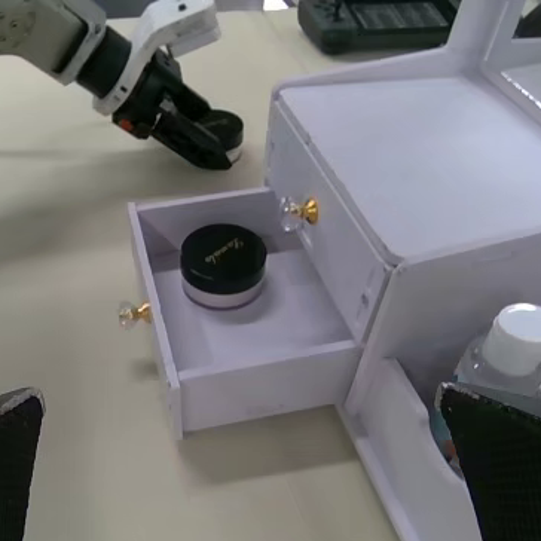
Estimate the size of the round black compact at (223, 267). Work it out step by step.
Actual span ≈ 5.3 cm
Edges: (223, 225), (223, 308)
Apparent span = 308 - 225 = 83 px
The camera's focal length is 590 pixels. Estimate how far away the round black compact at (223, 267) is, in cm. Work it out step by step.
Distance from the camera = focal length × actual span / apparent span = 590 × 5.3 / 83 = 37.7 cm
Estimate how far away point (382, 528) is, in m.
0.288
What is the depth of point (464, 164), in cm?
28.3
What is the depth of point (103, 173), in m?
0.474
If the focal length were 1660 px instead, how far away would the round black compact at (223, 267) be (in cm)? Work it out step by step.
Distance from the camera = focal length × actual span / apparent span = 1660 × 5.3 / 83 = 106.0 cm
